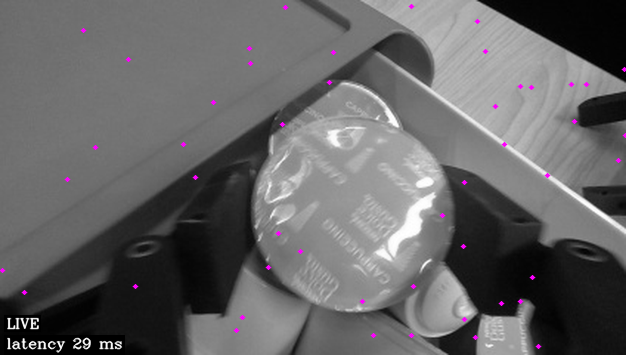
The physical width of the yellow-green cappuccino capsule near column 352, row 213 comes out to 2 in.
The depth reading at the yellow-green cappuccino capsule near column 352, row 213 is 3 in.
